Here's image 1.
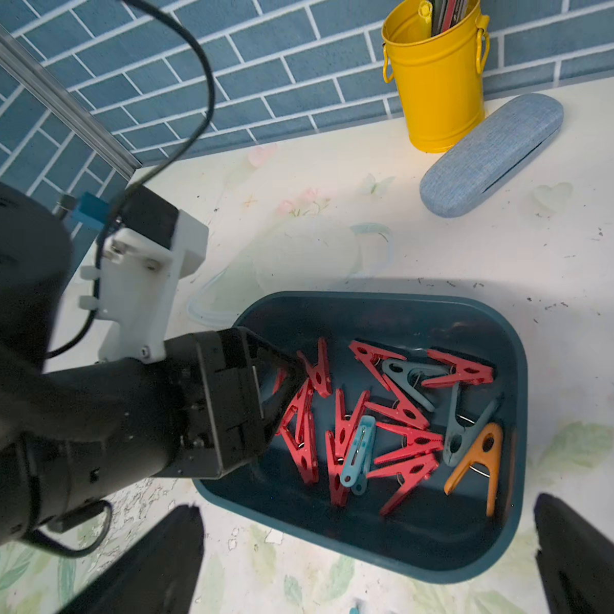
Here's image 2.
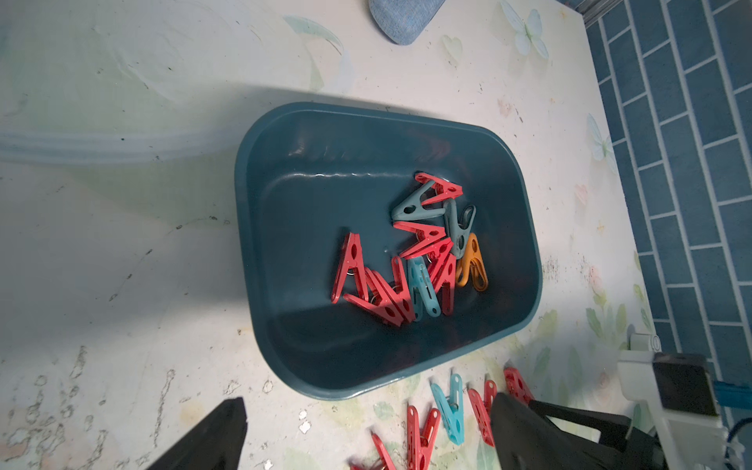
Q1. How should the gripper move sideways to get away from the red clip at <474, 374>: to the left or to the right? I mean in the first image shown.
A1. Left.

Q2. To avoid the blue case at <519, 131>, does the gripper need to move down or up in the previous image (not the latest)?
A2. Down.

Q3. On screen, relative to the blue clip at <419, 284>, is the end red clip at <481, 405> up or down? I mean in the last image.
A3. Down.

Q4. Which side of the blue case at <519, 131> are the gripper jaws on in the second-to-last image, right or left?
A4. Left.

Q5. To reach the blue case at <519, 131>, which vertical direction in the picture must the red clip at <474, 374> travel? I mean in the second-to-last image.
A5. Up.

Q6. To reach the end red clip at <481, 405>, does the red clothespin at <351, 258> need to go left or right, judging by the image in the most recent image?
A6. Right.

